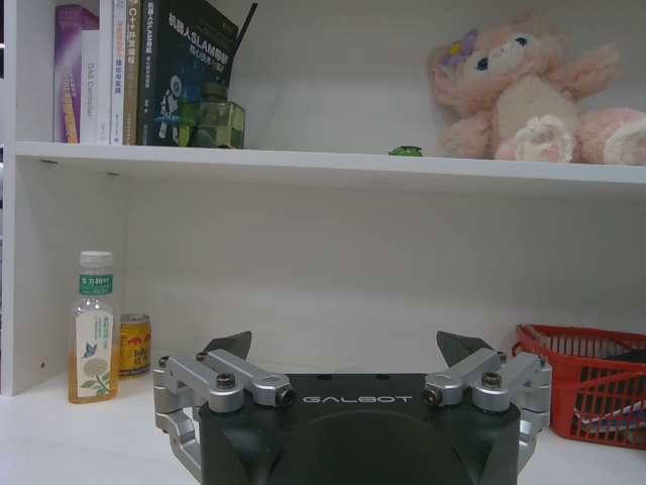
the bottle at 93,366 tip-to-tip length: 8.0 inches
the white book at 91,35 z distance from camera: 22.0 inches
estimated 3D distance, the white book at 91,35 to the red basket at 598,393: 32.8 inches
